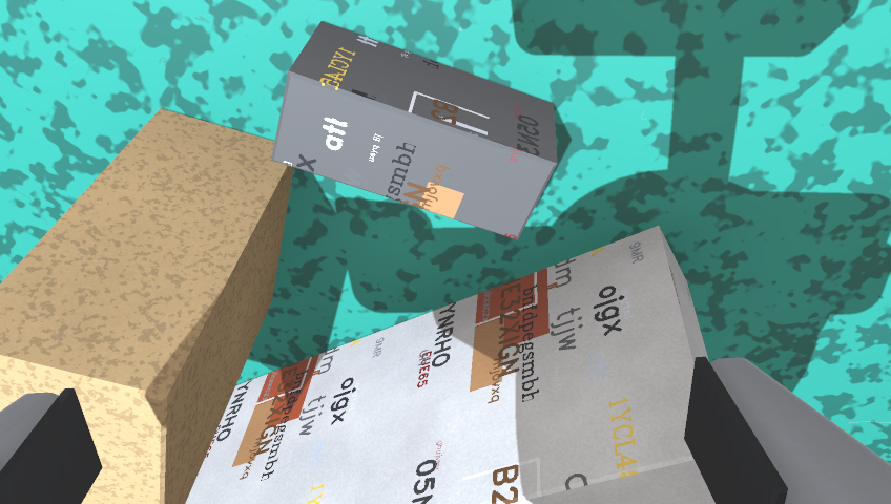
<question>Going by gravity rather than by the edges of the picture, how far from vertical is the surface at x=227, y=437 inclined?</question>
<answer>0 deg</answer>
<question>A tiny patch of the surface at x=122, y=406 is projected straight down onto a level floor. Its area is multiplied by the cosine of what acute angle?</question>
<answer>0 deg</answer>
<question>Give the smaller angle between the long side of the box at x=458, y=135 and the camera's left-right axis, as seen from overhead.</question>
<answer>18 deg</answer>
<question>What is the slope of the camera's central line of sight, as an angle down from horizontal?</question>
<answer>51 deg</answer>
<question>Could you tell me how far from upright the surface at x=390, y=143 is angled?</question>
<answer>90 deg</answer>
